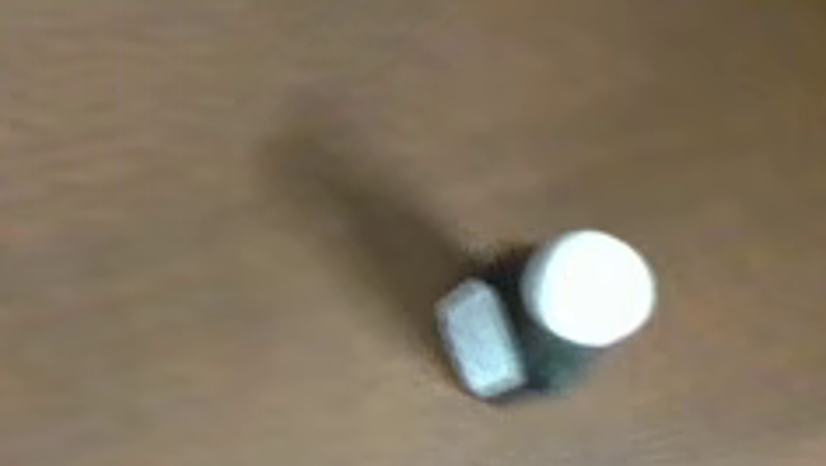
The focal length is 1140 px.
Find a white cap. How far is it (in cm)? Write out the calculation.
Pixel: (586, 278)
Opposite edges: (546, 244), (633, 331)
Size in the image = sqrt((633 - 546)^2 + (331 - 244)^2) = 123 px
True size: about 3.6 cm
Depth = focal length * true size / size in the image = 1140 * 3.6 / 123 = 33.4 cm
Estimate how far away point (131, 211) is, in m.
0.415
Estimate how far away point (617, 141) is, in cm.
47.8
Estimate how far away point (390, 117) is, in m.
0.454
